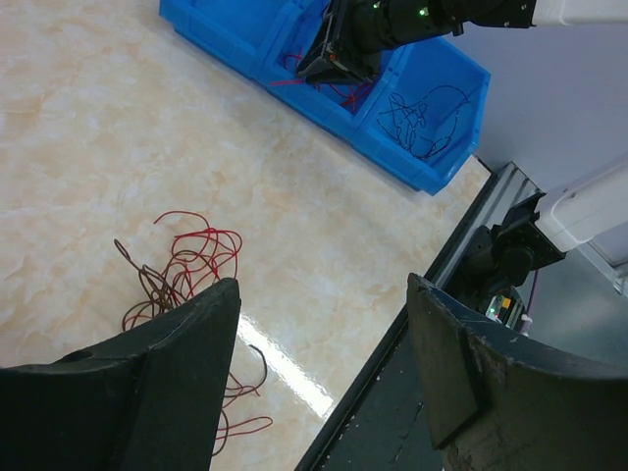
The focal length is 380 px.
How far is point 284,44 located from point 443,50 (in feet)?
0.940

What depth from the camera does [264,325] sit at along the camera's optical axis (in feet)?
1.335

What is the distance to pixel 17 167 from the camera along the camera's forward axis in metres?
0.372

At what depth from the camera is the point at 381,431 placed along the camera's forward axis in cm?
40.4

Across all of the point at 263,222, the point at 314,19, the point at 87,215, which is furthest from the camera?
the point at 314,19

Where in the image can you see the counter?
(108,128)

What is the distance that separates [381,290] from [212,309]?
15.51 inches

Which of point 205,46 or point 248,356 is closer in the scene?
point 248,356

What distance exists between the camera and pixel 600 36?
1.870ft

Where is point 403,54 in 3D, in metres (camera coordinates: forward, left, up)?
(0.547, -0.122, 0.261)

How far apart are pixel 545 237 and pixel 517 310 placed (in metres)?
0.182

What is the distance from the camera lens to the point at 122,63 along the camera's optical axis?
0.477 m

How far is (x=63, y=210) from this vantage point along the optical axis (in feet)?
1.222

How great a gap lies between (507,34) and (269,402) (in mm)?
665

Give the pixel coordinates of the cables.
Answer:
[186,270]

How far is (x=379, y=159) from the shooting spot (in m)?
0.563

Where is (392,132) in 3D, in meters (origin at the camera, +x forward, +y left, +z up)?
(0.631, -0.120, 0.170)

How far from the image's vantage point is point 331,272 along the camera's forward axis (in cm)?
47.0

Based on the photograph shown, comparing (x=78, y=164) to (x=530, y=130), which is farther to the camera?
(x=530, y=130)
